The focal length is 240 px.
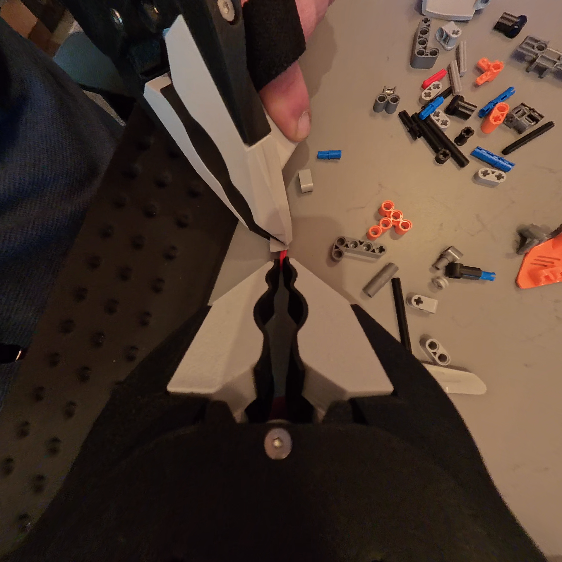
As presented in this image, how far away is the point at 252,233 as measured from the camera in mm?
163

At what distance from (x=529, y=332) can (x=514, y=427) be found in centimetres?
5.3

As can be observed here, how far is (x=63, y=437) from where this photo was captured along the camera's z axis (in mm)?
137

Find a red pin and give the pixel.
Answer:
[283, 255]

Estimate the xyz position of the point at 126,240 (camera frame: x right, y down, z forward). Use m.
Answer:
(-0.100, -0.026, 0.152)

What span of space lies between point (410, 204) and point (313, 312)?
0.371ft

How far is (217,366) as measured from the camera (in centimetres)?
6.9

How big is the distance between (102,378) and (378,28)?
11.90 inches

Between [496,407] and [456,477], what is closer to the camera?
[456,477]

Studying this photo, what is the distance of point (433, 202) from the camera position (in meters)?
0.151

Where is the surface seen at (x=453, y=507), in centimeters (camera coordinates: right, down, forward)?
(3.0, 4.0, 4.1)

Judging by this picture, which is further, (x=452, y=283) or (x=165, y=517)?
(x=452, y=283)

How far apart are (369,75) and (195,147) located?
0.463ft

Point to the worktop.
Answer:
(328, 278)

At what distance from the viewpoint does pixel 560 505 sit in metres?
0.120

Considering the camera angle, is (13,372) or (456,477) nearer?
(456,477)

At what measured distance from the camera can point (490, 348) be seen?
0.442 ft

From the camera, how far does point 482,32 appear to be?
16.2 cm

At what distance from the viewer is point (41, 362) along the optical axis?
14.7 centimetres
